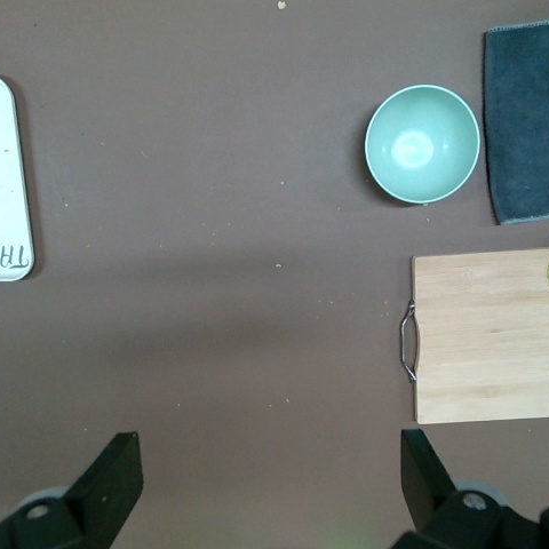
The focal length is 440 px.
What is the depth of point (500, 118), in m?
0.553
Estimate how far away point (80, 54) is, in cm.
55.0
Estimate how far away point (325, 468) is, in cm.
64.5
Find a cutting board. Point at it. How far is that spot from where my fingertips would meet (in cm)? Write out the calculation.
Where the fingertips would meet: at (271, 437), depth ≈ 16.4 cm
Cutting board: at (506, 342), depth ≈ 59.8 cm
Ahead = object depth - fingertip depth = 59.8 - 16.4 = 43.4 cm
Right of the fingertips ≈ 28.9 cm
Down from the fingertips ≈ 3.0 cm
Straight-line distance = √(ahead² + right² + down²) = √(43.4² + 28.9² + 3.0²) = 52.2 cm
